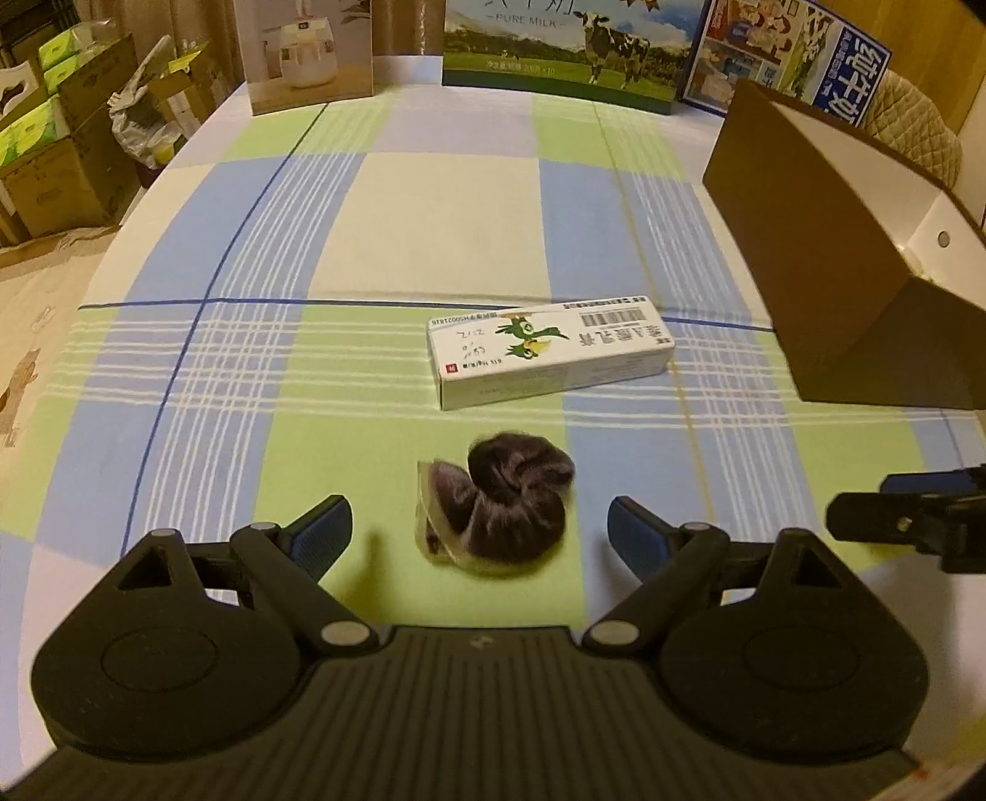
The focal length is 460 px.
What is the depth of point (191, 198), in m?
0.31
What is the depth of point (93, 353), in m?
0.22
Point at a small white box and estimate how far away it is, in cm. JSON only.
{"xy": [508, 354], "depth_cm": 21.6}
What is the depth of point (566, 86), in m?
0.43
